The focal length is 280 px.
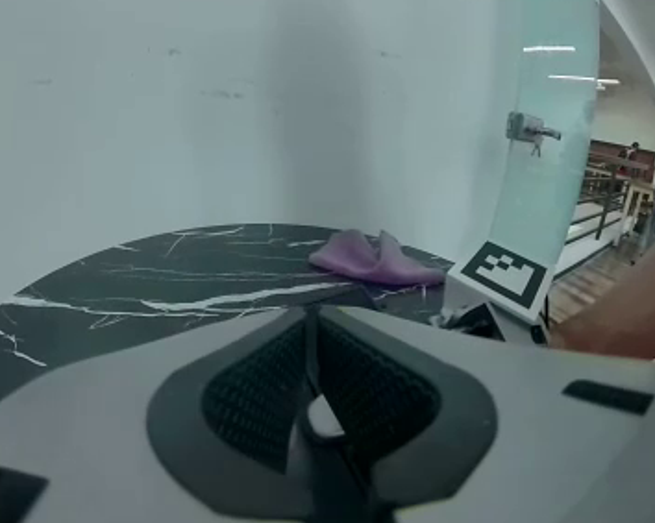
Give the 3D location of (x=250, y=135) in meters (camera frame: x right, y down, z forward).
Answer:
(-0.163, -0.259, 0.530)

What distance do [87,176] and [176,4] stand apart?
1.300ft

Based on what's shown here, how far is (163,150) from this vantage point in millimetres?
478

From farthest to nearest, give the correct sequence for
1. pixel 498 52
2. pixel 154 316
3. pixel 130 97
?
pixel 498 52, pixel 130 97, pixel 154 316

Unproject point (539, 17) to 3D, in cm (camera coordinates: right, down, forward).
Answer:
(78.9, -78.9, 60.3)

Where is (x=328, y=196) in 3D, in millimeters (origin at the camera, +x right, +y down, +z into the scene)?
(3, -156, 669)

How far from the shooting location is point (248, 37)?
42.1cm

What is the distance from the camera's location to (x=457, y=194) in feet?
2.751

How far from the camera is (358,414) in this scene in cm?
10.3

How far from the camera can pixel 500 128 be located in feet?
2.552

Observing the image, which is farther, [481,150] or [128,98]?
[481,150]

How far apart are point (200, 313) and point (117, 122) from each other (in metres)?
0.409

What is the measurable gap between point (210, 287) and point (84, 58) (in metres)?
0.504

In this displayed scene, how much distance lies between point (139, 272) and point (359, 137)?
0.544m

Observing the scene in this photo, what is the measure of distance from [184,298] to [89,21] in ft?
1.811

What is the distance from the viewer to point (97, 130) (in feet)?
1.333

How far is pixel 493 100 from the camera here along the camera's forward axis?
0.713 m

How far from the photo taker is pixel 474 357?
0.079 metres

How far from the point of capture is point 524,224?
0.866 meters

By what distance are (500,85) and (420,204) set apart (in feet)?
1.573

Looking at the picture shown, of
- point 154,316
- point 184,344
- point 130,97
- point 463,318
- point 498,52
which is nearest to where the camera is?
point 184,344

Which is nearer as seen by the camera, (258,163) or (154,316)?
(154,316)

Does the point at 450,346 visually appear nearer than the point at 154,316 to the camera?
Yes
